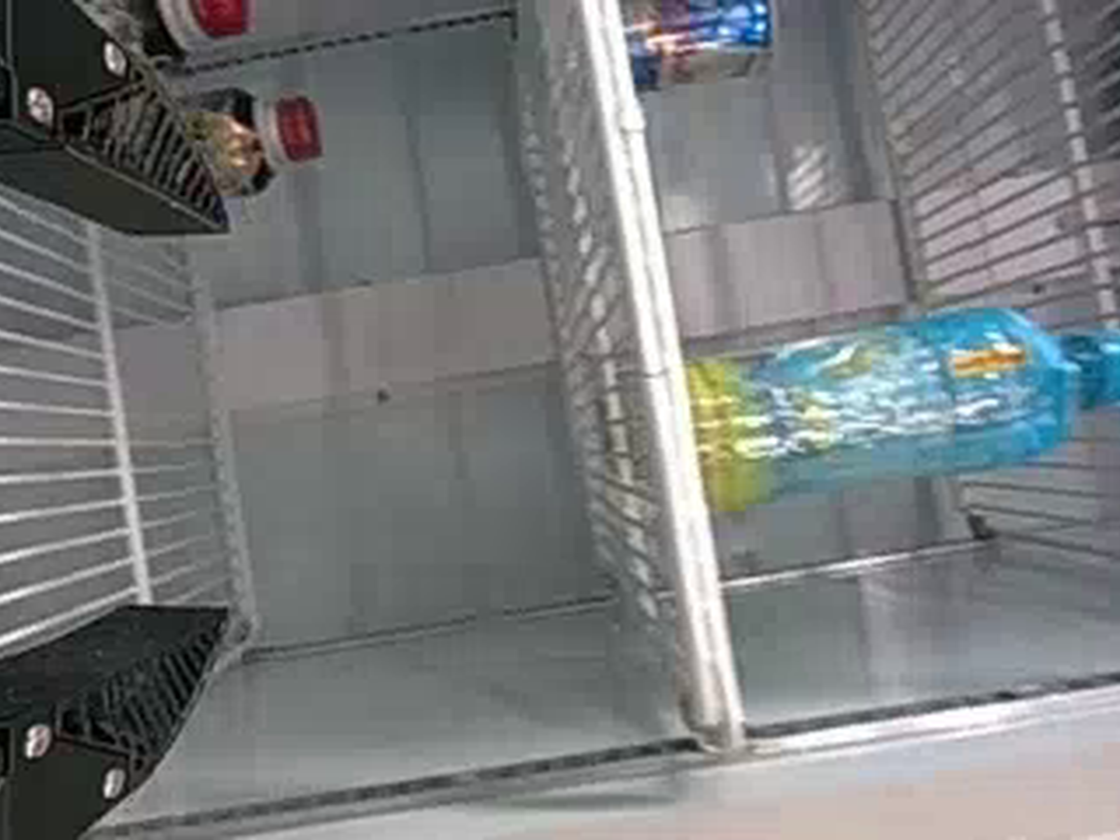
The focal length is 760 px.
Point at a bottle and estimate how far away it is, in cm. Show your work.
Position in the image: (946, 393)
Edges: (915, 323), (940, 474)
Span in the image = √((940 - 915)² + (474 - 323)²) = 153 px
Actual span ≈ 6.3 cm
Distance from the camera = focal length × actual span / span in the image = 760 × 6.3 / 153 = 31.3 cm
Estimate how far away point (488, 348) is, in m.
0.602
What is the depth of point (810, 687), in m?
0.341
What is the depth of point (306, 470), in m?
0.623
